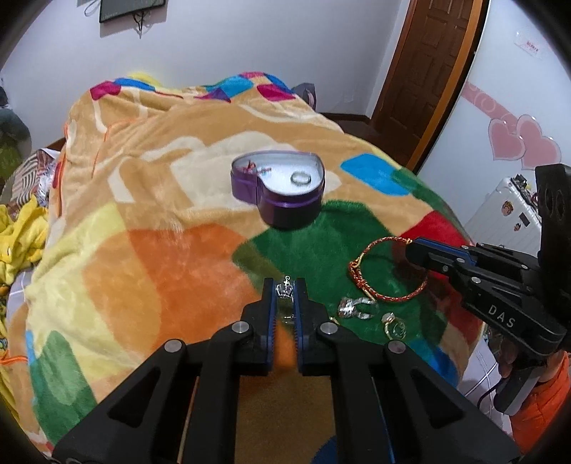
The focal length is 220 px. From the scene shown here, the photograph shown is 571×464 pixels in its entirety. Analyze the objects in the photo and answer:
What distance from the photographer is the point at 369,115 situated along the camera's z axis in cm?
194.2

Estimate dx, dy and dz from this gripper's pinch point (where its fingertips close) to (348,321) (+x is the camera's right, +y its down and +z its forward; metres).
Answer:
(0.046, 0.031, 0.015)

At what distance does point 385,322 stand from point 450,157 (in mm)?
1177

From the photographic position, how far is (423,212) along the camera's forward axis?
235mm

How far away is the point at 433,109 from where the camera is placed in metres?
1.283

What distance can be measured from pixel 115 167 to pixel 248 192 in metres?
0.191

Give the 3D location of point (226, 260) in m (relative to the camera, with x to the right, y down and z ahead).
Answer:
(-0.044, 0.023, 0.160)

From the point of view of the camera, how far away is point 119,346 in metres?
0.087

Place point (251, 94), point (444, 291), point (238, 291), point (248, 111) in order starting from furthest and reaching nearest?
1. point (251, 94)
2. point (248, 111)
3. point (444, 291)
4. point (238, 291)

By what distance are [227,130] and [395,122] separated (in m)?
1.980

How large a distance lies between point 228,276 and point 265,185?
3.33 inches

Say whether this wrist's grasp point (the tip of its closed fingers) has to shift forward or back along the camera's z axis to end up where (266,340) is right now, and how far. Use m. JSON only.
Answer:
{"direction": "back", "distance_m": 0.057}

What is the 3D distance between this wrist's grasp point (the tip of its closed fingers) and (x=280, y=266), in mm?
43

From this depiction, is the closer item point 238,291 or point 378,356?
point 378,356

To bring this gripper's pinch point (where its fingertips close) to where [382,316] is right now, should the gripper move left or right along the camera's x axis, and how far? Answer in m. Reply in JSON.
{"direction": "right", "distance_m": 0.075}

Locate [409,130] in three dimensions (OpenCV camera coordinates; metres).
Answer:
(1.096, -0.885, 1.590)

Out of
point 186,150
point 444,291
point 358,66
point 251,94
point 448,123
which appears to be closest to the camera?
point 444,291

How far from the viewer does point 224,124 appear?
0.976 ft

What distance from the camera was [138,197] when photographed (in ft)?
0.623

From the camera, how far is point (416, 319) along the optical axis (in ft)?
0.490

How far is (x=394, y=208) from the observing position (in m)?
0.229

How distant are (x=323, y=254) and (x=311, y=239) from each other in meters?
0.018

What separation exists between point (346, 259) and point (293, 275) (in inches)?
1.94

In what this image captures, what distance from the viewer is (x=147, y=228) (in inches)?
5.99

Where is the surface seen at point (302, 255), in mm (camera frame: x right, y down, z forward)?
(14, 21, 182)

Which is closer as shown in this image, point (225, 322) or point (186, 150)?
point (225, 322)
